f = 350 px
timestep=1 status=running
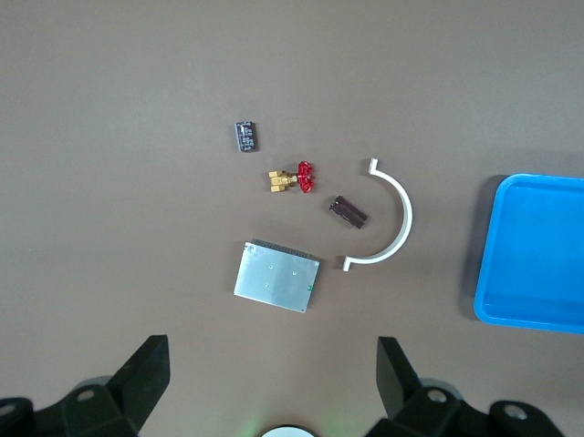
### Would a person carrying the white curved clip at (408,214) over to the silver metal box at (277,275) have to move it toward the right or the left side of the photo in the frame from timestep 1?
Left.

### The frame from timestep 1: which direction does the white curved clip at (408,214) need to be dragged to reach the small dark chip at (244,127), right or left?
Left.

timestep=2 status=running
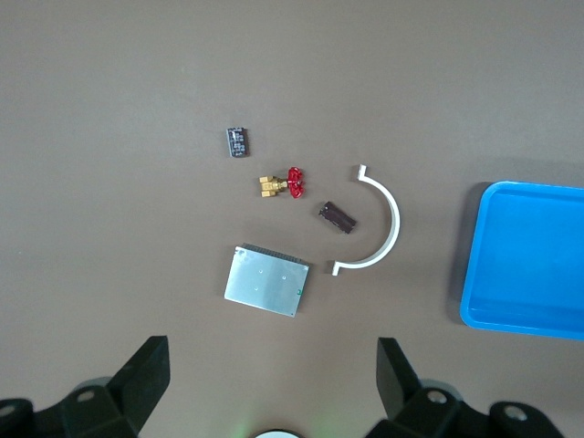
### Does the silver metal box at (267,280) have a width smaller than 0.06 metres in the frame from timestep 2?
No.

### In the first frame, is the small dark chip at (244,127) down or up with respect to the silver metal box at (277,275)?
Up.

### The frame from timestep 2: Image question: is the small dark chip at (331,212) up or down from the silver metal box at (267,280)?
Up.

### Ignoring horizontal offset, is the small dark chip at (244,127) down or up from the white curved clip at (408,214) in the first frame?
Up.

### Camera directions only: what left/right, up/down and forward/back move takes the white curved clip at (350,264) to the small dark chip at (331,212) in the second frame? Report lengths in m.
Left: 0.034 metres, up: 0.092 metres, back: 0.017 metres.

